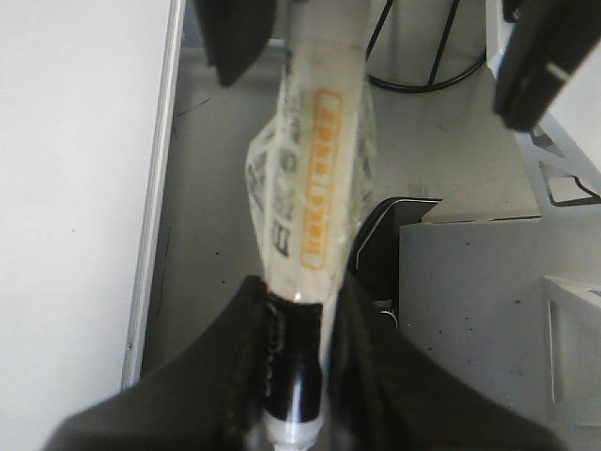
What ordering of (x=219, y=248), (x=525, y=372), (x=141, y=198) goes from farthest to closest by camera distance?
(x=219, y=248), (x=525, y=372), (x=141, y=198)

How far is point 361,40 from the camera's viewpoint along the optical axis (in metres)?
0.080

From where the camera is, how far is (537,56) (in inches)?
2.64

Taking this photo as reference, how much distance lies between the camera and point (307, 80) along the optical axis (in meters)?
0.082

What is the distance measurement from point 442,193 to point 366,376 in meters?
1.089

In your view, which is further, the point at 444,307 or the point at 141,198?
the point at 444,307

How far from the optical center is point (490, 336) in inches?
23.56

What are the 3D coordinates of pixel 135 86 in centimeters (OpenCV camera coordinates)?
(-14.5, -10.3, 40.5)

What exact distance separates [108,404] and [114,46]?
384mm

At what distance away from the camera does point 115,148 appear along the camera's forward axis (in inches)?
15.14

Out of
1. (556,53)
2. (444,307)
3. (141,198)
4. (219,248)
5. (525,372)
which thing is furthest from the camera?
(219,248)

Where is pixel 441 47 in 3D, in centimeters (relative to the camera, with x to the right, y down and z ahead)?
(35.6, -39.7, 117.2)

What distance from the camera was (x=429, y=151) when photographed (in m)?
1.133

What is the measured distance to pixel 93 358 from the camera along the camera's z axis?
1.168 ft

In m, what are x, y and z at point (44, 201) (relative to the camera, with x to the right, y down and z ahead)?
(-0.182, -0.002, 0.329)

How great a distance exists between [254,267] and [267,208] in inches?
38.77

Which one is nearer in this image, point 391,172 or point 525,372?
point 525,372

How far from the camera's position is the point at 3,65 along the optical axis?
309 millimetres

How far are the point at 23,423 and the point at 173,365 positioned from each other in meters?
0.307

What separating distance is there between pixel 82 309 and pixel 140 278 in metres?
0.057

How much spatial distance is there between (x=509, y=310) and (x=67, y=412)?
0.487 metres

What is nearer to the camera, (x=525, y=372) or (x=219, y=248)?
(x=525, y=372)

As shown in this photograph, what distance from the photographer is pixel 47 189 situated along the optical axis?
331 millimetres
